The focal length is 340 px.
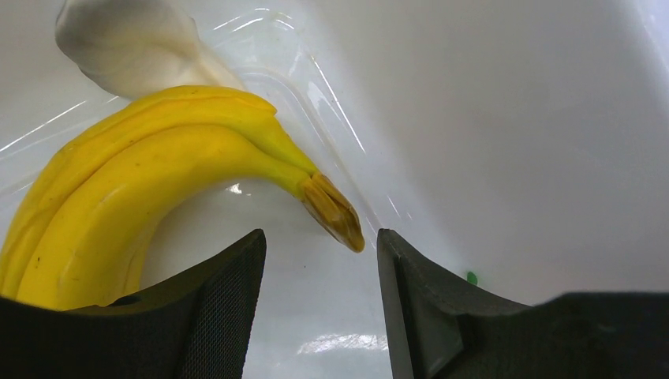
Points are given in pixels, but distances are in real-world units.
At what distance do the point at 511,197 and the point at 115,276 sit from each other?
0.224m

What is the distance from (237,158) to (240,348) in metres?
0.072

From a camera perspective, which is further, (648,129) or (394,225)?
(648,129)

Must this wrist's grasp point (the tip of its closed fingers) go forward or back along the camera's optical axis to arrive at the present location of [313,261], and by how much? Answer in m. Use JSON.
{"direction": "forward", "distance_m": 0.052}

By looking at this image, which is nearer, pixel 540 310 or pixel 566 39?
pixel 540 310

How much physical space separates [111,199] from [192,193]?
0.028m

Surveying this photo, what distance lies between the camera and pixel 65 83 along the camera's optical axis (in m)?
0.171

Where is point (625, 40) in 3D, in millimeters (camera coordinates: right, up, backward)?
(208, 111, -244)

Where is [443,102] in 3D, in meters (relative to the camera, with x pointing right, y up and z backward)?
(0.067, 0.058, -0.215)

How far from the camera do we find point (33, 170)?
0.172 meters

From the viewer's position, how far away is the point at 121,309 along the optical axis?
0.203 ft

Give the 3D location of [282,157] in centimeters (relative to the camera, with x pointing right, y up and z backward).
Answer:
(-2.4, 1.6, -15.1)

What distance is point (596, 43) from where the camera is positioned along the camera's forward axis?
9.42 inches

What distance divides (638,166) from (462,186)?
14.6cm

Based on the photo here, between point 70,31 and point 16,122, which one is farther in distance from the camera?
point 16,122

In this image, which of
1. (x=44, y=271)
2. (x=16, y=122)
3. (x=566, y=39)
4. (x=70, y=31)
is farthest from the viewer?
(x=566, y=39)

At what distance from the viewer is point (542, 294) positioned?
234mm

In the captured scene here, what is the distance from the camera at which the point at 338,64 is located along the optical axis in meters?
0.200

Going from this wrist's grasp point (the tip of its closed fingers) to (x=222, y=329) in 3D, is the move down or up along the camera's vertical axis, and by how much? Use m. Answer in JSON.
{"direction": "down", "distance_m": 0.018}

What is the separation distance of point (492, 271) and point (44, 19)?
11.42 inches

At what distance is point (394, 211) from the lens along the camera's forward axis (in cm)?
21.0

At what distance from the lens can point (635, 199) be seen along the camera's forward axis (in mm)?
249

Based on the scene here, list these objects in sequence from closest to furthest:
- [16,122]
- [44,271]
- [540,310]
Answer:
[540,310] < [44,271] < [16,122]

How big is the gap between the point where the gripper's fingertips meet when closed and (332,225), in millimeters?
7

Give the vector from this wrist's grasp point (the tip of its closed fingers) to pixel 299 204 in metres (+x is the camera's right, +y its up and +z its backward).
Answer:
(-0.015, 0.013, -0.050)

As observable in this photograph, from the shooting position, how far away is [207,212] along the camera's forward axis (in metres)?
0.190

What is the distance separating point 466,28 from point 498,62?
0.031 metres
